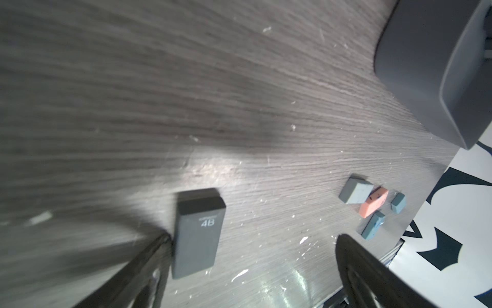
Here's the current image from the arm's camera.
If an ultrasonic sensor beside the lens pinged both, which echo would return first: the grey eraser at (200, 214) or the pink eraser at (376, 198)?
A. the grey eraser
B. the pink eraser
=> A
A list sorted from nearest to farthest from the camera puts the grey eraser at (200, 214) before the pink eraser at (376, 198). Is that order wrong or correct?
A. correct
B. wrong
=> A
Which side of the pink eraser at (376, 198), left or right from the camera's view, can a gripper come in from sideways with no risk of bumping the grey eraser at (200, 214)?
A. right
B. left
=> A
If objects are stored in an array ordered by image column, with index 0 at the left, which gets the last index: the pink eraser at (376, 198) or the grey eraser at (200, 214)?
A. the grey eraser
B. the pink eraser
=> B
